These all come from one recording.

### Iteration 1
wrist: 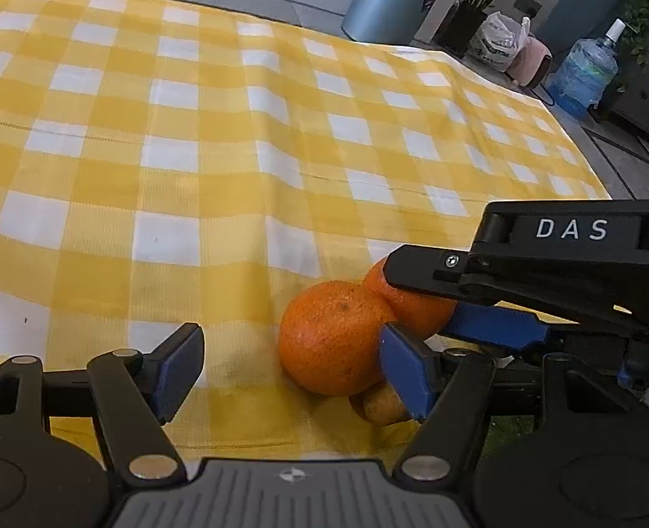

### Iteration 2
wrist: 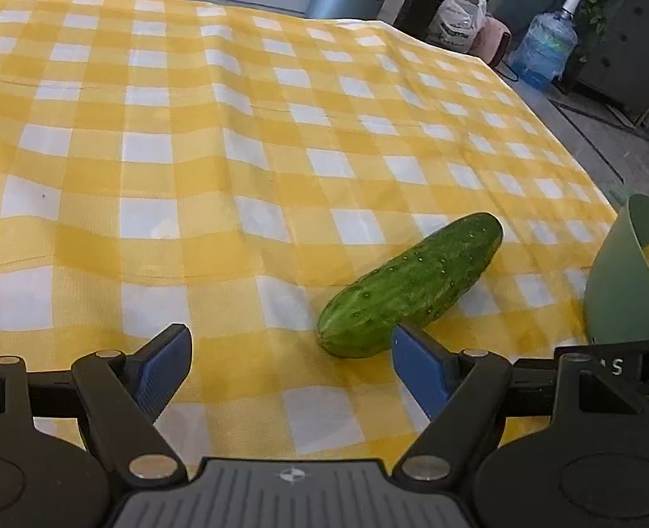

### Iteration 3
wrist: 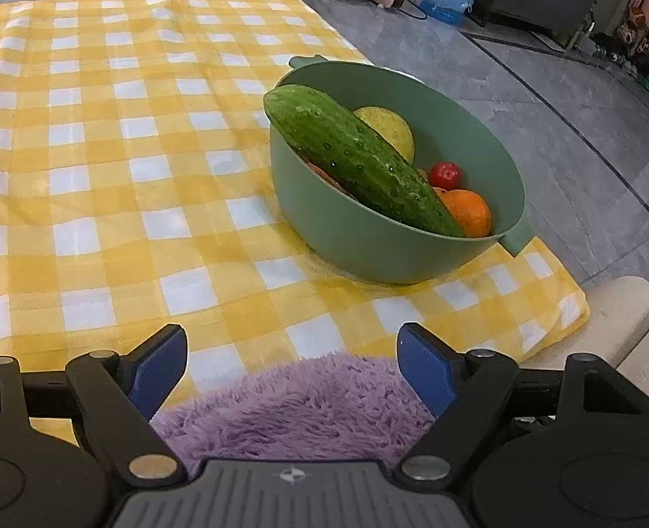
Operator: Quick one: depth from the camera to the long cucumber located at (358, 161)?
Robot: Roughly 10.0in from the viewpoint.
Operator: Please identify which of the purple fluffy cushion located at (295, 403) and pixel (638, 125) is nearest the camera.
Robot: Looks like the purple fluffy cushion located at (295, 403).
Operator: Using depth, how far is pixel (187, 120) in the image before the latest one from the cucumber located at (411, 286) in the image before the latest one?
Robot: roughly 6.8in
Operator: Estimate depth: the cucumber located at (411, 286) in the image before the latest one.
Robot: About 8.3in.
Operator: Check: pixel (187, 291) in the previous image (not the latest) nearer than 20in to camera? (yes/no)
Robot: yes
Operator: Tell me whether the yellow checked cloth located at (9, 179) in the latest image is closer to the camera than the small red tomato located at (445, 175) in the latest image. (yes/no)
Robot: yes
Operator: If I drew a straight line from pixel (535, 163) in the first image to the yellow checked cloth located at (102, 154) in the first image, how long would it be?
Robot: roughly 15.0in
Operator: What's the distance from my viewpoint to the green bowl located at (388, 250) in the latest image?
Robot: That's 10.7in.
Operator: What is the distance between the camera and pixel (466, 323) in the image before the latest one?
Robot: I'd say 10.0in.
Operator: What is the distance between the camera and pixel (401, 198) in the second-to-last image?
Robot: Approximately 12.1in.
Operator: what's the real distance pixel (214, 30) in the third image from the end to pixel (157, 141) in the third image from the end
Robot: Close to 5.8in.
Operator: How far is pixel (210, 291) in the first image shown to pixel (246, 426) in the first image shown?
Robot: ~2.3in
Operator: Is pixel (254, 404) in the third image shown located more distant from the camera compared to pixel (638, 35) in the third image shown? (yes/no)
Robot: no
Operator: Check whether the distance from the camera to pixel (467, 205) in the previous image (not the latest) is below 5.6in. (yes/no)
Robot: no
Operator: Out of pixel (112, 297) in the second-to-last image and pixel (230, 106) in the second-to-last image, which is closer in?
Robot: Should be pixel (112, 297) in the second-to-last image.
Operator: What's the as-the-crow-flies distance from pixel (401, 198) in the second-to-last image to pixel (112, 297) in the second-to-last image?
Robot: I'd say 7.7in.
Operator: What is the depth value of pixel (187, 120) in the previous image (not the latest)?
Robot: Roughly 10.8in.
